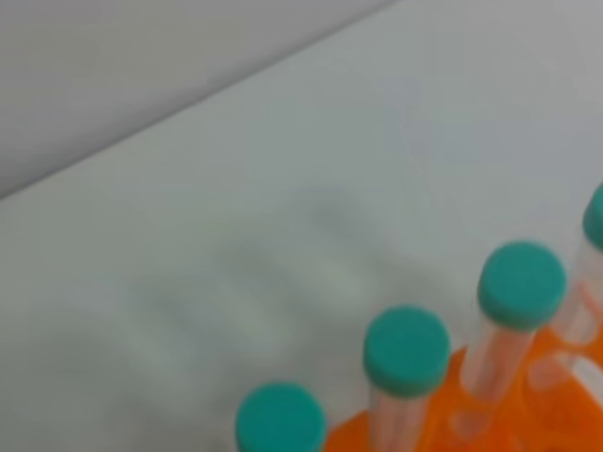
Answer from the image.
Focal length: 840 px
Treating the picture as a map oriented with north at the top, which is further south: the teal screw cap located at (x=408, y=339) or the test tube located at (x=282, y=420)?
the test tube
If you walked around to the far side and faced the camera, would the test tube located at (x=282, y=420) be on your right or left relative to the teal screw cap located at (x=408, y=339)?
right
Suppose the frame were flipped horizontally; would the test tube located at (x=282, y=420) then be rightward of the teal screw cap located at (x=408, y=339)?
yes
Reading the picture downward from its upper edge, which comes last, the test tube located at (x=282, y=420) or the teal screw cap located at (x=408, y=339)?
the test tube
